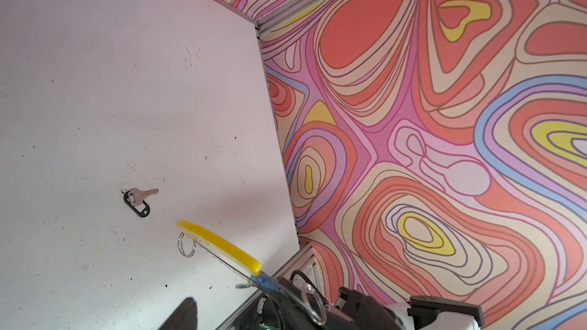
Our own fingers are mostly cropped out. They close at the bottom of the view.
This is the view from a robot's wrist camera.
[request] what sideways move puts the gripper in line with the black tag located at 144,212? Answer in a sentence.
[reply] The sideways correction needed to align the end effector with the black tag located at 144,212 is 22.3 cm left.
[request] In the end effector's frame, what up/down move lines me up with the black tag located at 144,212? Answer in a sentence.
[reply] For the arm to point straight at the black tag located at 144,212, its up/down shift in the gripper frame is 15.2 cm down.
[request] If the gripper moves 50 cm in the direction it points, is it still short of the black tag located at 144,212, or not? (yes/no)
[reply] no
